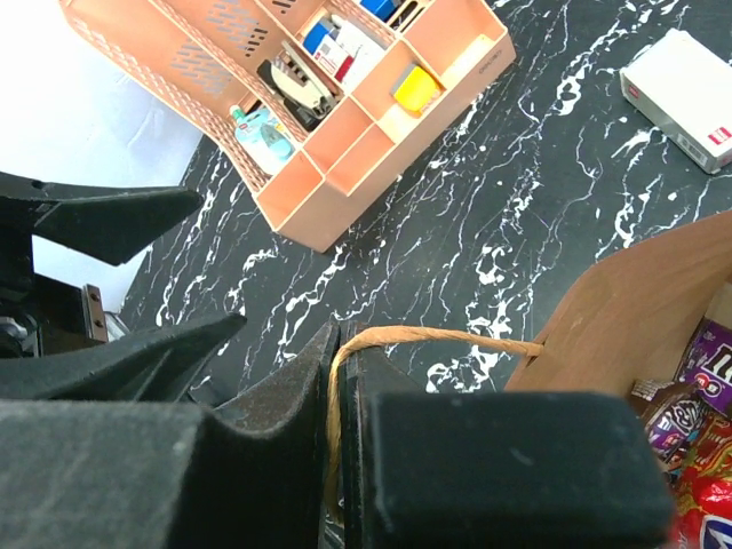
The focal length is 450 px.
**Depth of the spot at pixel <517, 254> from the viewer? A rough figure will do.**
44 cm.

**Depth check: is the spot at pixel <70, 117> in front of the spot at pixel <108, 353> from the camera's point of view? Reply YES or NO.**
NO.

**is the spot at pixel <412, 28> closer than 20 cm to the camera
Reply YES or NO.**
NO.

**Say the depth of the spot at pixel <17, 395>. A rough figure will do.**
16 cm.

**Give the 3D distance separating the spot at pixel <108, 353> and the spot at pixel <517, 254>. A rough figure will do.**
37 cm.

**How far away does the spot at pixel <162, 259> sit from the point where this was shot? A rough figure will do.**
74 cm.

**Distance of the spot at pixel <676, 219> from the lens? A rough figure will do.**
38 cm.

